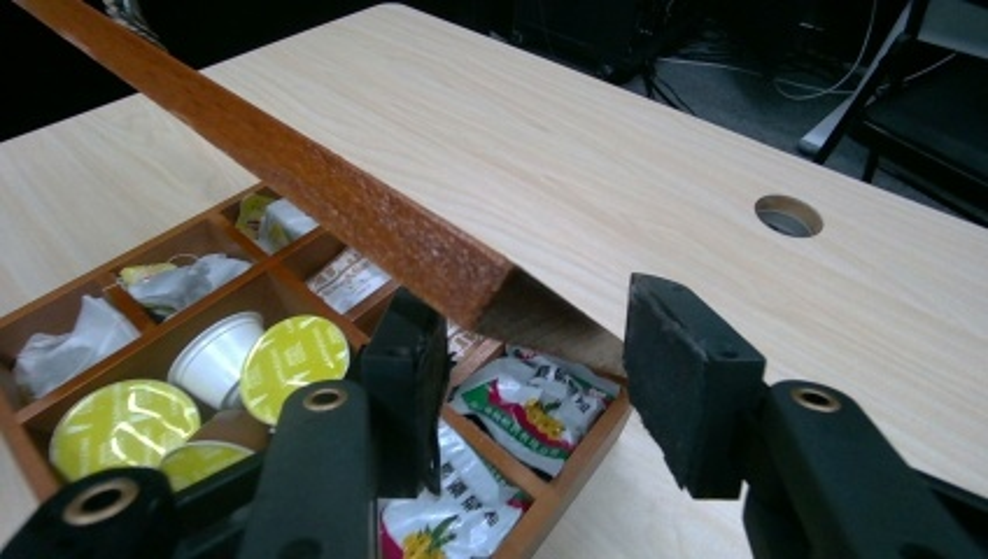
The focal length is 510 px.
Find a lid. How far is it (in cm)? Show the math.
Pixel: (299, 355)
Opposite edges: (240, 398), (339, 329)
Size in pixels = sqrt((339 - 240)**2 + (398 - 329)**2) = 121 px
True size ~ 5.4 cm
Depth = focal length * true size / size in pixels = 510 * 5.4 / 121 = 22.8 cm
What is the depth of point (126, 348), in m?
0.24
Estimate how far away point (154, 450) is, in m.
0.22
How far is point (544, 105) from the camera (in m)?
0.48
